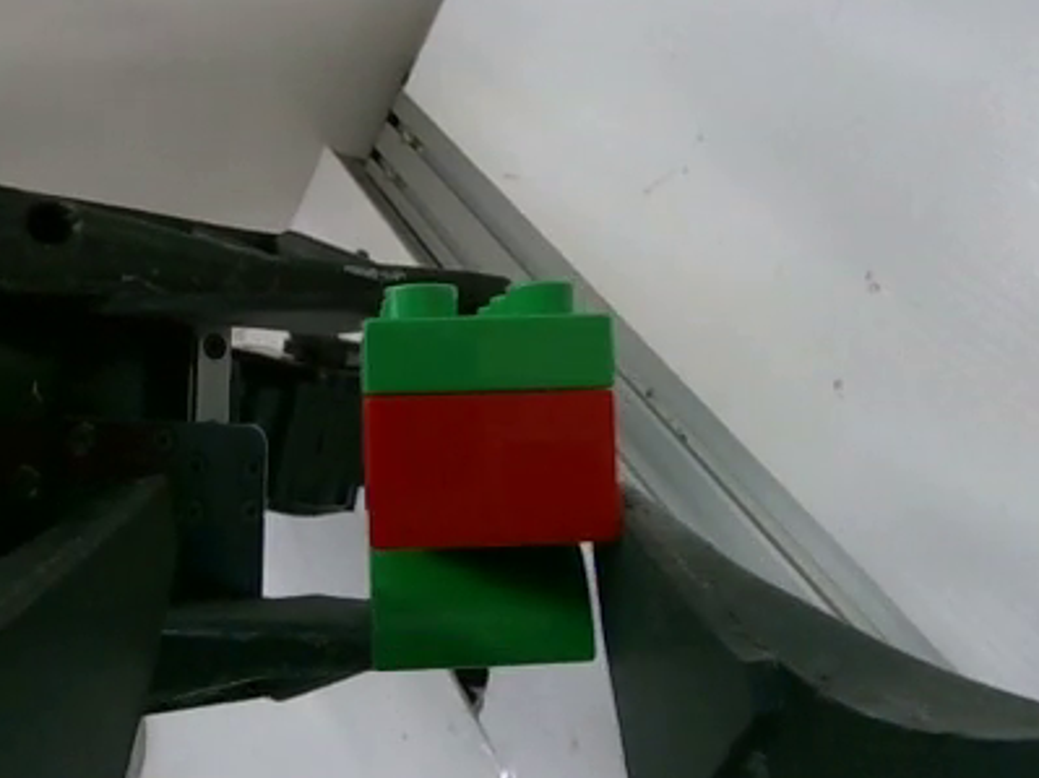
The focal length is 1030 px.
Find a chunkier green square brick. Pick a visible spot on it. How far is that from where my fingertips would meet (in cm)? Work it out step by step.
Where the fingertips would meet: pixel (378, 504), depth ≈ 14.9 cm
Chunkier green square brick: pixel (462, 607), depth ≈ 12.9 cm
Ahead = object depth - fingertip depth = 12.9 - 14.9 = -2.0 cm
Right of the fingertips ≈ 1.1 cm
Down from the fingertips ≈ 1.1 cm
Distance = √(ahead² + right² + down²) = √((-2.0)² + 1.1² + 1.1²) = 2.5 cm
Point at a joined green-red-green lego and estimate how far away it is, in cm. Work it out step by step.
Location: (527, 342)
Edges: (364, 340), (609, 335)
Size in the image = √((609 - 364)² + (340 - 335)²) = 245 px
Physical size ≈ 3.0 cm
Depth = focal length × physical size / size in the image = 1030 × 3.0 / 245 = 12.6 cm
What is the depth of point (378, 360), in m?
0.128
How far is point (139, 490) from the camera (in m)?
0.138
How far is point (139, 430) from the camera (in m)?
0.176
